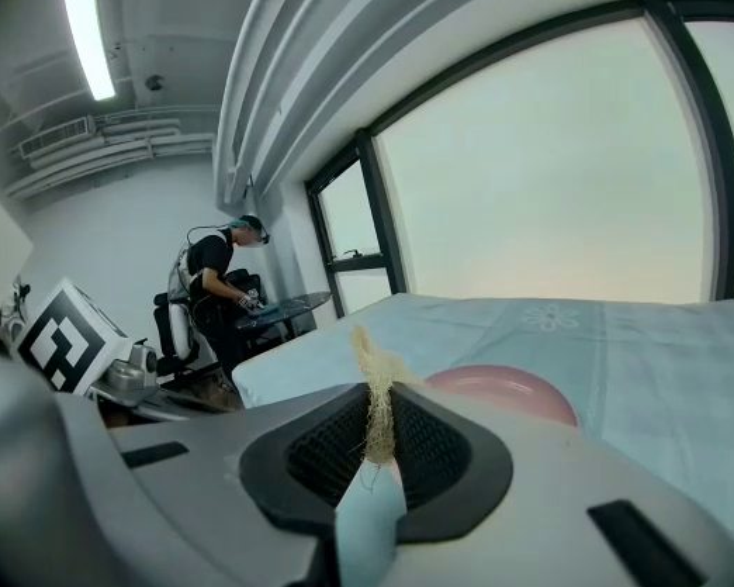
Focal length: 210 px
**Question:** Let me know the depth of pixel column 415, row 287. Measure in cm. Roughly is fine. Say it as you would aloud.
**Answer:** One hundred forty-two centimetres.

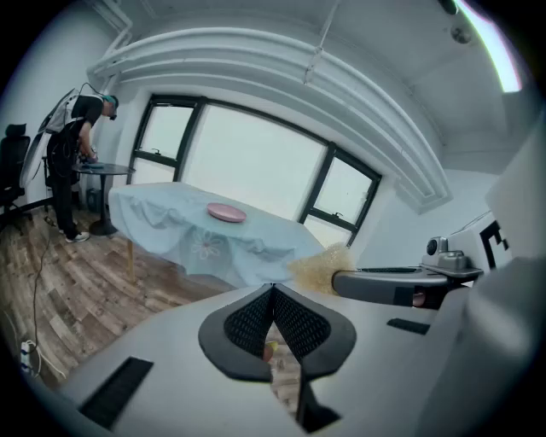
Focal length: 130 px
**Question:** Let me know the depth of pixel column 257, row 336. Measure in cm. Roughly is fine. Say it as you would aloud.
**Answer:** Eight centimetres.

